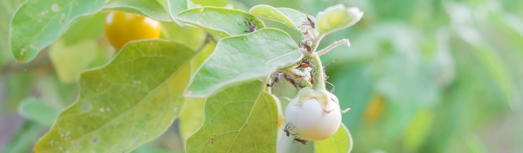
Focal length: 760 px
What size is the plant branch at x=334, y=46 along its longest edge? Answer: ~1.7cm.
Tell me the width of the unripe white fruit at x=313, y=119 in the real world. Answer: ~2.7cm.
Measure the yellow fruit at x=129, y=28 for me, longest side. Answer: ~3.5cm.
